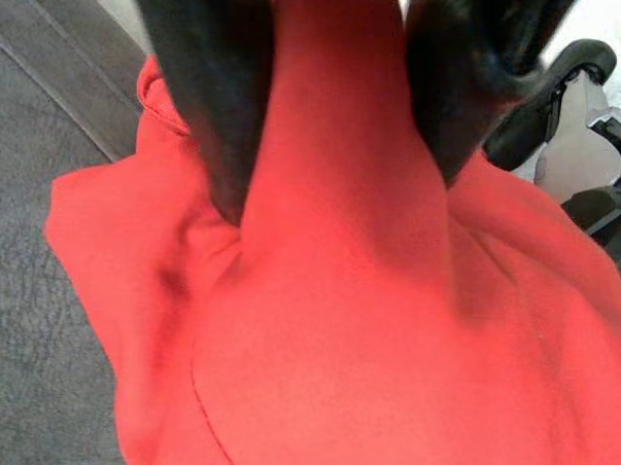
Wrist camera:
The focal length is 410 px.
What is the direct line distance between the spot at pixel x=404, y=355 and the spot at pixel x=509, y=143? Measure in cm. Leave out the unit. 60.7
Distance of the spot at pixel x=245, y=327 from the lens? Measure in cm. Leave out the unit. 6.2
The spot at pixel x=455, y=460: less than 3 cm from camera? Nope.
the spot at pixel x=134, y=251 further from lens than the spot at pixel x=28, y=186 Nope.
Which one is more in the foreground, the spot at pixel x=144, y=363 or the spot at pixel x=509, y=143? spot at pixel x=144, y=363
